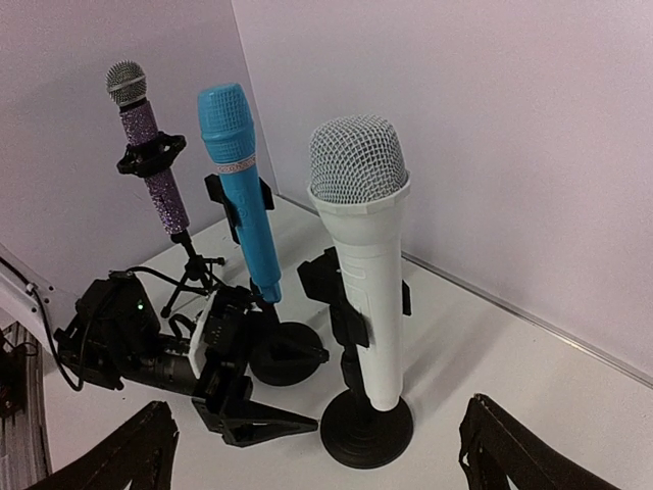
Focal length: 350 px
<question>From the camera's view, which side of the blue microphone at x=222, y=107 should I push, right or left, to slide it toward the white microphone at x=359, y=188?</question>
<answer>Left.</answer>
<question>Which is horizontally closer to the image's right edge, the white microphone at x=359, y=188 or the blue microphone at x=222, y=107?</question>
<answer>The white microphone.</answer>
<question>Assuming the blue microphone at x=222, y=107 and the white microphone at x=359, y=188 were identical in real size, which would cover fewer pixels, the white microphone at x=359, y=188 or the blue microphone at x=222, y=107?</question>
<answer>The blue microphone.</answer>
<question>Adding atmospheric haze in post, where far objects fade toward gray, which of the blue microphone at x=222, y=107 or the white microphone at x=359, y=188 would fade more toward gray?</question>
<answer>The blue microphone.</answer>
